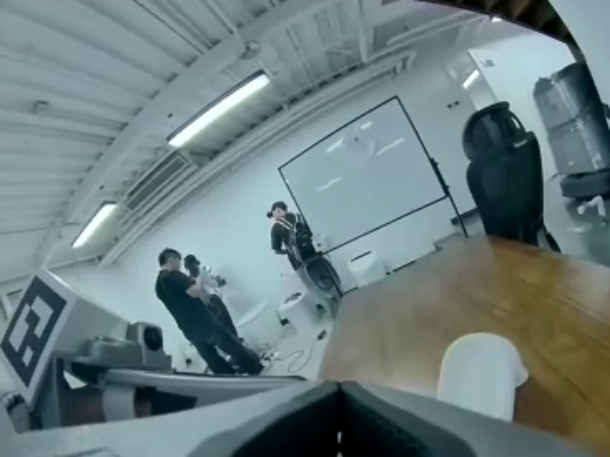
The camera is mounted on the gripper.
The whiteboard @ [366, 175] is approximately 1.16 m in width.
